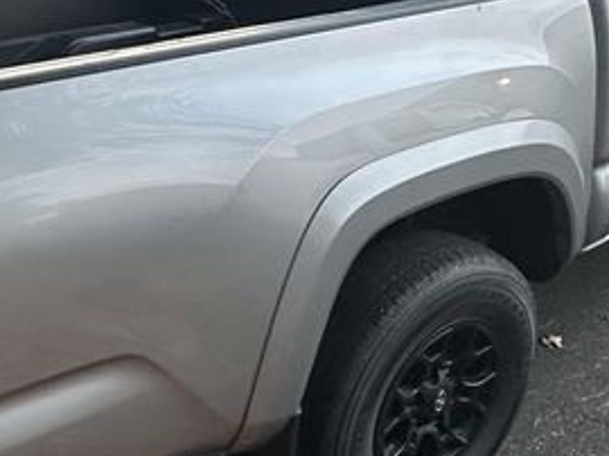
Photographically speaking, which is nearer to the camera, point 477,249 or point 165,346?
point 165,346

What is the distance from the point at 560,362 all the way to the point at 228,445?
67.3 inches

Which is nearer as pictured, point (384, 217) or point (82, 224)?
point (82, 224)

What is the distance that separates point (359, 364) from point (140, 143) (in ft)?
2.66

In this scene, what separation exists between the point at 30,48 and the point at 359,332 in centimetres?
173

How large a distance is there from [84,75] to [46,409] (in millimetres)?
598

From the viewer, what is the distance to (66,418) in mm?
1627

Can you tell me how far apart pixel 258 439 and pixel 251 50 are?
2.79 feet

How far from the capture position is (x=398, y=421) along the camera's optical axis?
2.33 meters

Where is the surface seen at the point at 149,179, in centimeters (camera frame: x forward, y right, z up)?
(158, -27, 9)

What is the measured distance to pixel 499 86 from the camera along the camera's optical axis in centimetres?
221

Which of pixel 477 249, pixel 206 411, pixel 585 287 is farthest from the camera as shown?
pixel 585 287

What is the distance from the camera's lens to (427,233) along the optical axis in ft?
7.64

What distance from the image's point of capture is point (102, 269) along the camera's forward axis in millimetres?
1551

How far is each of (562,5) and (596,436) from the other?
138 cm

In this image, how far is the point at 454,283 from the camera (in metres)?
2.20

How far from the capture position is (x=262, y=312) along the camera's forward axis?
179 centimetres

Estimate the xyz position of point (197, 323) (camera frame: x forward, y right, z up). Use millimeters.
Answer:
(1716, -206, -185)

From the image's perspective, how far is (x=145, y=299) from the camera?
162 centimetres

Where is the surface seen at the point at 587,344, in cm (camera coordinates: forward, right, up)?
(333, 108, -44)

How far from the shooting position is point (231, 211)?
1.68m

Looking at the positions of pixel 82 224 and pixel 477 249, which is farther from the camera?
pixel 477 249

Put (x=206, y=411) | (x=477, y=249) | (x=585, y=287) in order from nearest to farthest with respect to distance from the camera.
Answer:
1. (x=206, y=411)
2. (x=477, y=249)
3. (x=585, y=287)
